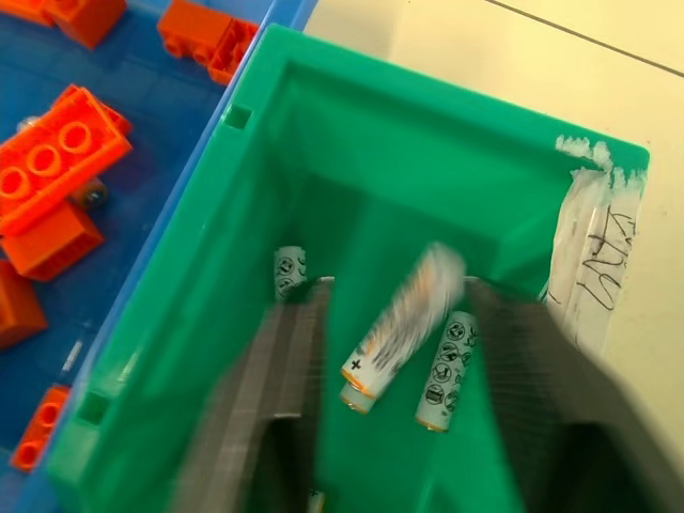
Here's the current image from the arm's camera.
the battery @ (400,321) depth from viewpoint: 160 millimetres.
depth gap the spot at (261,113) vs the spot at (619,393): 52 millimetres.
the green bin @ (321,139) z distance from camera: 152 millimetres.
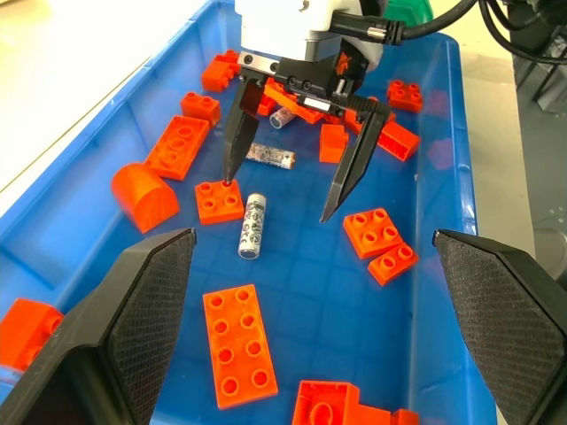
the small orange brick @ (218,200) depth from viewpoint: 245 millimetres.
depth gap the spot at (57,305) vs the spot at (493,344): 127 millimetres.
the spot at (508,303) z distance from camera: 68 millimetres.
